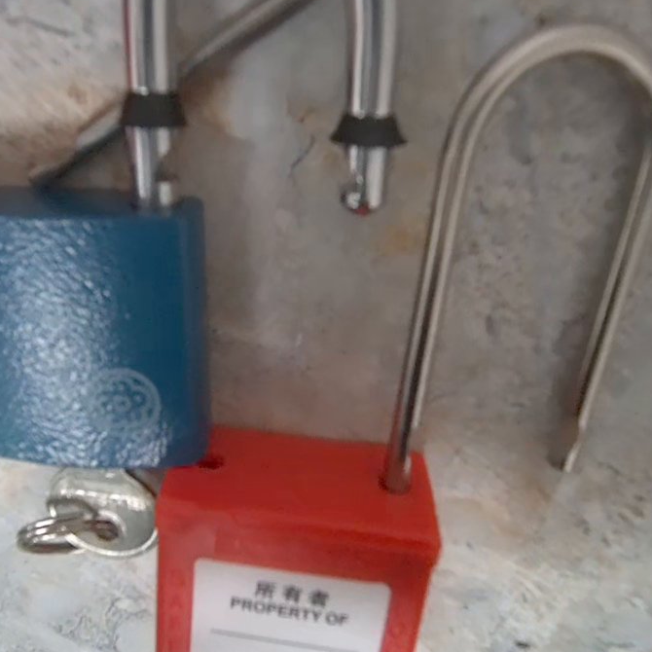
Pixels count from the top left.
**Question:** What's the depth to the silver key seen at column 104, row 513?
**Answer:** 11.0 centimetres.

